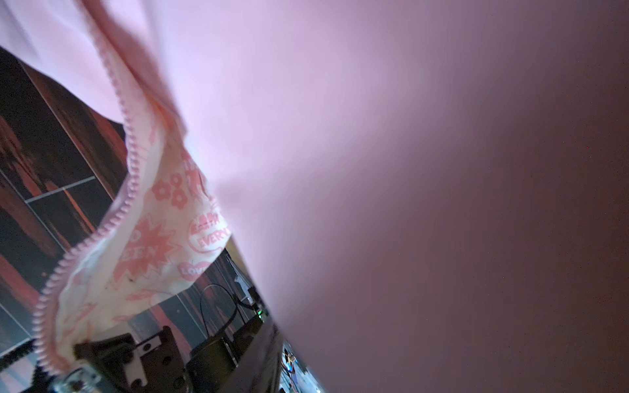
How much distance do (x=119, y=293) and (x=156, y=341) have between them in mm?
73

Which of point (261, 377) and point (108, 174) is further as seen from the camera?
point (108, 174)

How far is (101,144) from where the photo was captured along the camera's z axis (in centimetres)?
49.3

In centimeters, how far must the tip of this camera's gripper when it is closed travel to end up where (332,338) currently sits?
1.3

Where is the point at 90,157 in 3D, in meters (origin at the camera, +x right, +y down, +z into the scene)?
(-0.507, -0.076, 0.484)

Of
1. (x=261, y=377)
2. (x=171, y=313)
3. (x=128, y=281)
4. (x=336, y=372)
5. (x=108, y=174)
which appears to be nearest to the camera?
(x=261, y=377)

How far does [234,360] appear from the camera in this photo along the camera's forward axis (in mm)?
355

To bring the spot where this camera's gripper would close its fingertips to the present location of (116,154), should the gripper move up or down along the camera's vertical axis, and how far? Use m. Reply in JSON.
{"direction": "up", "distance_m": 0.137}

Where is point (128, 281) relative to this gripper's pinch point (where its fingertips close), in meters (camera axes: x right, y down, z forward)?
(-0.138, 0.008, 0.064)

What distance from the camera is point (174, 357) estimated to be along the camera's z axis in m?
0.20

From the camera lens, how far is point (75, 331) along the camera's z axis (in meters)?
0.13

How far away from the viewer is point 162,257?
0.17 meters

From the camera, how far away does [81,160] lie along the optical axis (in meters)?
0.48

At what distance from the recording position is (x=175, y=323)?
58.6 cm

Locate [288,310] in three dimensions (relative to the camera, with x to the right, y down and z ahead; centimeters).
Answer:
(-1.3, 4.5, 8.9)

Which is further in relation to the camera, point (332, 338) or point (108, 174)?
point (108, 174)

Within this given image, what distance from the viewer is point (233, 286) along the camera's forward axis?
673 millimetres

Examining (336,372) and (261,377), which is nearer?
(261,377)

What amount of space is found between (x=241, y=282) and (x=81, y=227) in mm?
371

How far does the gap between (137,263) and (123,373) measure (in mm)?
81

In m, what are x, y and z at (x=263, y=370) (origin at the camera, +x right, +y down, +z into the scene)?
(-0.014, 0.041, 0.054)

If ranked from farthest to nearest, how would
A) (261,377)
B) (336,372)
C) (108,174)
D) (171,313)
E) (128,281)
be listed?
(171,313), (108,174), (128,281), (336,372), (261,377)

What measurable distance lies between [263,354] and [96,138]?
2.181ft

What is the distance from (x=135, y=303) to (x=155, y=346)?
5.9cm

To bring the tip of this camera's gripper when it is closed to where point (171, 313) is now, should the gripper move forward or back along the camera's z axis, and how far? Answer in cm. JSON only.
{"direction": "forward", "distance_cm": 48.6}

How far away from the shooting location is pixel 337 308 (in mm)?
81

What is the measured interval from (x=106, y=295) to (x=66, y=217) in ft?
1.67
